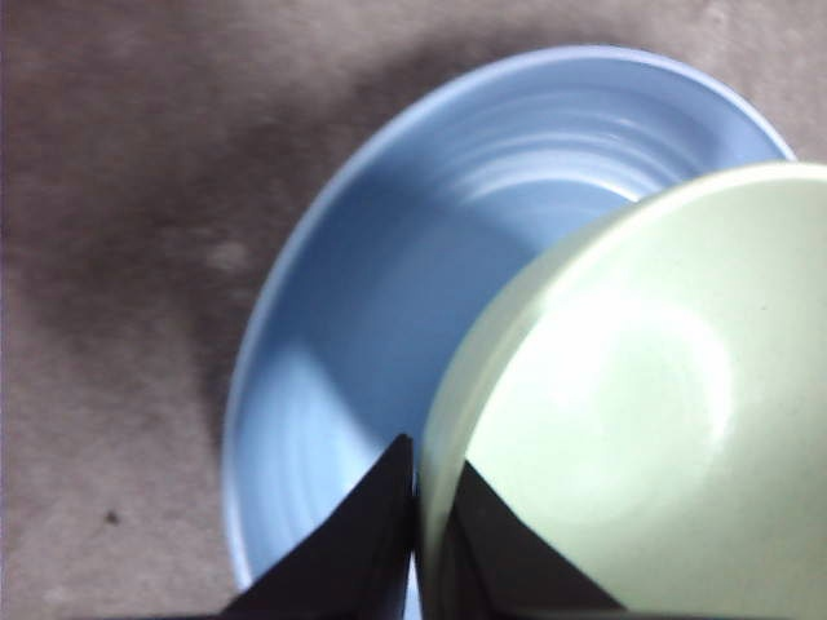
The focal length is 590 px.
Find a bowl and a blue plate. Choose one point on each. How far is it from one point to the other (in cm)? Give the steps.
Bowl: at (633, 394), depth ≈ 16.1 cm
Blue plate: at (538, 142), depth ≈ 16.7 cm
Gap in the image plane ≈ 7.5 cm
Depth gap = 16.7 − 16.1 = 0.6 cm
Distance = √(gap in the image plane² + depth gap²) = √(7.5² + 0.6²) = 7.5 cm
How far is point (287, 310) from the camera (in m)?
0.139
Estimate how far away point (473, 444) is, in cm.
14.2
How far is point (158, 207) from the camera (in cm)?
14.3
